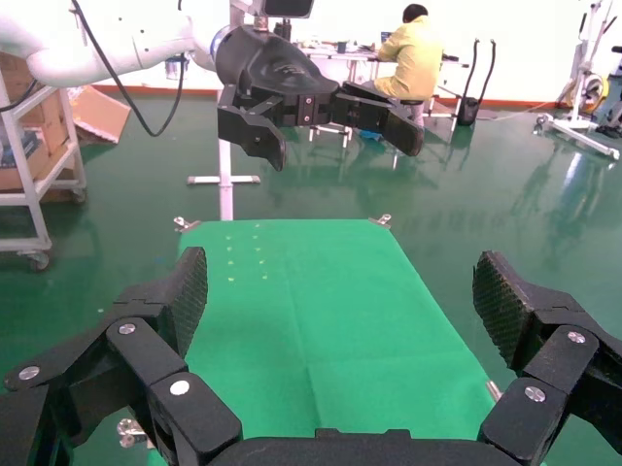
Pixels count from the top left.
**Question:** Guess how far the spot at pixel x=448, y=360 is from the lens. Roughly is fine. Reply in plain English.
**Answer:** The depth of the spot at pixel x=448, y=360 is 89 centimetres.

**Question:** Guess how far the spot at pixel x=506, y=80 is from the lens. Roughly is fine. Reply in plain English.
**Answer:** The depth of the spot at pixel x=506, y=80 is 519 centimetres.

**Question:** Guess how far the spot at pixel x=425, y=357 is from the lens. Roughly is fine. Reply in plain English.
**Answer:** The depth of the spot at pixel x=425, y=357 is 90 centimetres.

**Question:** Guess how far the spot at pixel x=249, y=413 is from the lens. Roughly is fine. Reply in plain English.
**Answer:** The depth of the spot at pixel x=249, y=413 is 78 centimetres.

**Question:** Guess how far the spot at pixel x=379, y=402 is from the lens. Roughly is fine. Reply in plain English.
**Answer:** The depth of the spot at pixel x=379, y=402 is 80 centimetres.

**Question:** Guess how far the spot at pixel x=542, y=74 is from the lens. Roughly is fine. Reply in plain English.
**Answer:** The depth of the spot at pixel x=542, y=74 is 518 centimetres.

